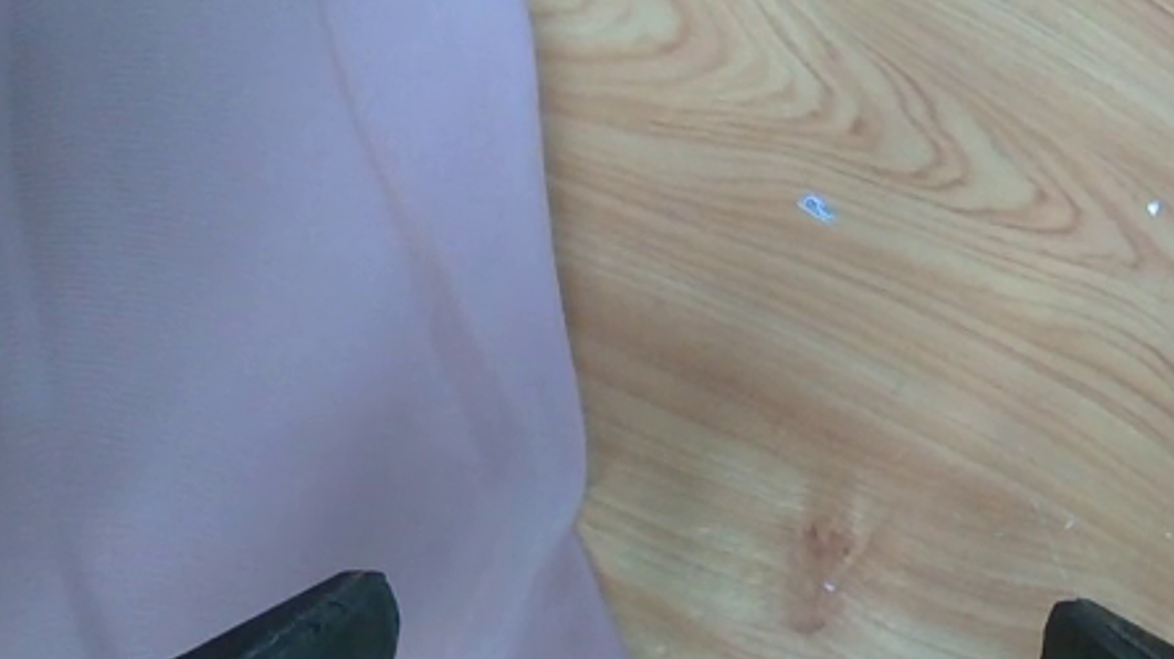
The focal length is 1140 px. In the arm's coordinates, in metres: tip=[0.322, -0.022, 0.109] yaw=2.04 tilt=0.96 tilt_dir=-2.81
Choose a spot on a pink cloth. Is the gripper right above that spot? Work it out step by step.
Pink cloth: pixel (74, 332)
Going straight down, the gripper lands at: (631, 592)
Gap right in the picture ~ -0.092 m
Gap up in the picture ~ 0.040 m
Picture right, in the arm's axes = (cos(yaw), sin(yaw)) = (cos(2.04), sin(2.04)) = (-0.452, 0.892)
Picture up, in the arm's axes = (-sin(yaw), cos(yaw)) = (-0.892, -0.452)
Move = gap right * picture right + gap up * picture up = -0.092 * (-0.452, 0.892) + 0.040 * (-0.892, -0.452) = (0.006, -0.100) m
New position = tip + move = (0.322, -0.022) + (0.006, -0.100) = (0.328, -0.122) m
Length of the move = sqrt(0.006**2 + (-0.100)**2) = 0.100 m
Lined up (within 0.02 m)? 0.100 >= 0.02, so no
